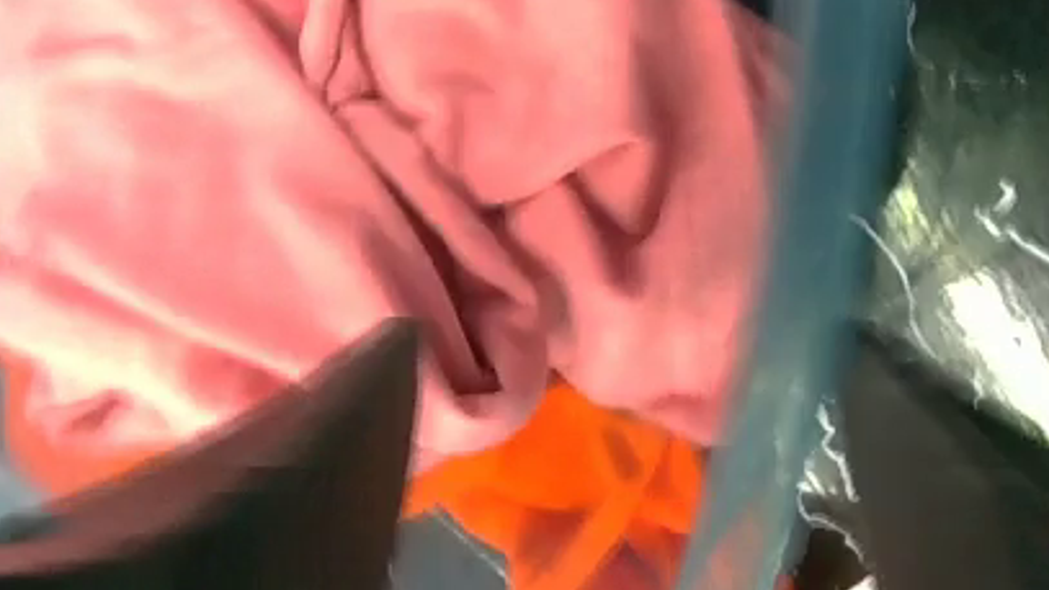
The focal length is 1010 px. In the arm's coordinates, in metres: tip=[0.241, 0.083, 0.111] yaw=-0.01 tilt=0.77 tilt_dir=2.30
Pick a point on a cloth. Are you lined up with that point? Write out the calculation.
Cloth: at (305, 42)
Where the gripper would land, going straight down: (873, 178)
Gap right in the picture ≈ -0.101 m
Gap up in the picture ≈ 0.032 m
Picture right, in the arm's axes = (cos(yaw), sin(yaw)) = (cos(-0.01), sin(-0.01)) = (1.000, -0.010)
Picture up, in the arm's axes = (-sin(yaw), cos(yaw)) = (0.010, 1.000)
Move = gap right · picture right + gap up · picture up = -0.101 · (1.000, -0.010) + 0.032 · (0.010, 1.000) = (-0.101, 0.033) m
Target = tip + move = (0.241, 0.083) + (-0.101, 0.033) = (0.140, 0.116) m
Distance to move = √((-0.101)² + 0.033²) = 0.106 m
Lined up (within 0.02 m)? 0.106 ≥ 0.02, so no
